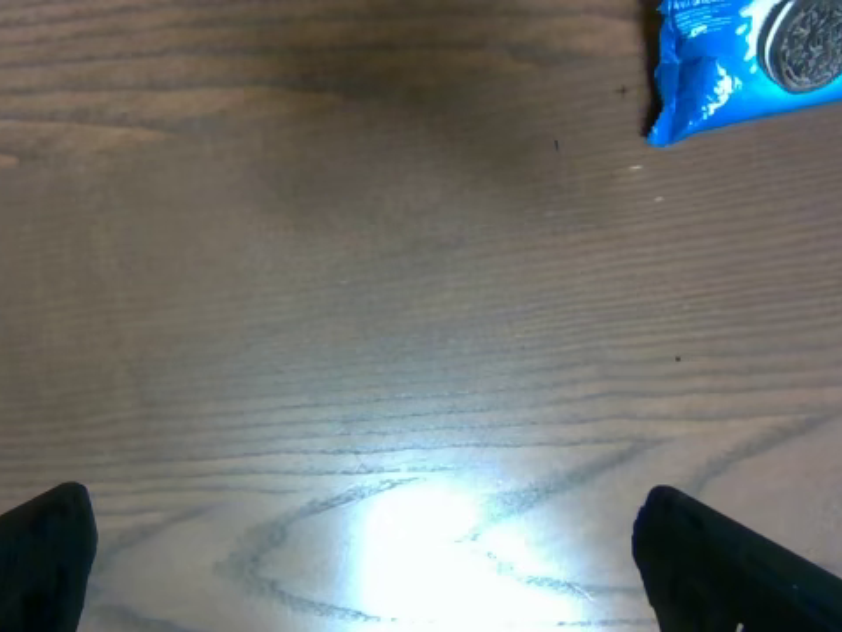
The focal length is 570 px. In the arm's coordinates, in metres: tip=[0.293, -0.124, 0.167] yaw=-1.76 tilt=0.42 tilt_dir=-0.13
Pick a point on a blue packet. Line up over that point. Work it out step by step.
Blue packet: at (763, 58)
Going straight down, the gripper lands at: (369, 375)
Offset right in the picture ≈ 0.168 m
Offset up in the picture ≈ 0.141 m
Picture right, in the arm's axes = (cos(yaw), sin(yaw)) = (cos(-1.76), sin(-1.76)) = (-0.188, -0.982)
Picture up, in the arm's axes = (-sin(yaw), cos(yaw)) = (0.982, -0.188)
Move = offset right * picture right + offset up * picture up = 0.168 * (-0.188, -0.982) + 0.141 * (0.982, -0.188) = (0.107, -0.191) m
New position = tip + move = (0.293, -0.124) + (0.107, -0.191) = (0.400, -0.315) m
Distance to move = sqrt(0.107^2 + (-0.191)^2) = 0.219 m
Lined up to begin with (within 0.02 m)? 0.219 >= 0.02, so no
